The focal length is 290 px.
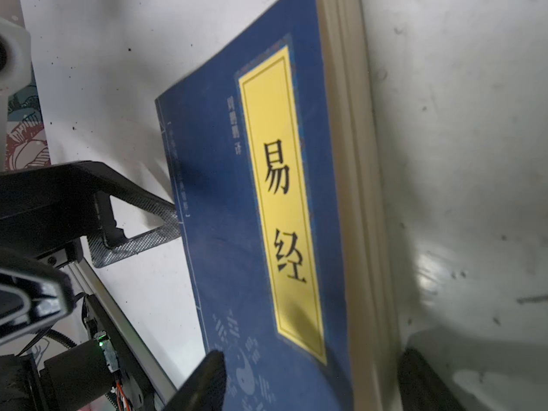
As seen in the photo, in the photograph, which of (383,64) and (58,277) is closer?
(383,64)

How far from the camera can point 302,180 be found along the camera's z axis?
0.088 metres

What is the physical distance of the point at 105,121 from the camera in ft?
0.884

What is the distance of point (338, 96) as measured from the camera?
0.075m

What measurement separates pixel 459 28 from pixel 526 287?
60 mm

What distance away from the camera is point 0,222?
17.2 centimetres

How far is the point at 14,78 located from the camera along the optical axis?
0.161 meters

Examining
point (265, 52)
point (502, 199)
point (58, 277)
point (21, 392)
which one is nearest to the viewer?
point (502, 199)

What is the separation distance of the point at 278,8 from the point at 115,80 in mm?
195

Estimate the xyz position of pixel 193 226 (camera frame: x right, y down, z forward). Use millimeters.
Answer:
(-42, 10, 164)

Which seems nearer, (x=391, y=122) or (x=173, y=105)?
(x=391, y=122)

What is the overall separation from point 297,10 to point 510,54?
0.052 metres

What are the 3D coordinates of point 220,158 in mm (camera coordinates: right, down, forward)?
(-21, -18, 125)

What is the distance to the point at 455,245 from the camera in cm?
7.5

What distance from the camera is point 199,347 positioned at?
22.0 centimetres

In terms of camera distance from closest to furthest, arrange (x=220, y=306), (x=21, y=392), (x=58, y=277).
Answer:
(x=58, y=277), (x=220, y=306), (x=21, y=392)

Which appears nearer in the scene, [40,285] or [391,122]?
[391,122]

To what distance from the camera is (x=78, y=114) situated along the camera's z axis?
1.090 feet

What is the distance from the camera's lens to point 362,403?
87 mm

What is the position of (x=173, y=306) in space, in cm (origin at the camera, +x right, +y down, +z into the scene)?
(-7.6, 7.3, 24.1)

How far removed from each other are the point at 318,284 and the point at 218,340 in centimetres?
9.6

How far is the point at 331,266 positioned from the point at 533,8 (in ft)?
0.240

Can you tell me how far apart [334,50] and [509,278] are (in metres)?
0.070
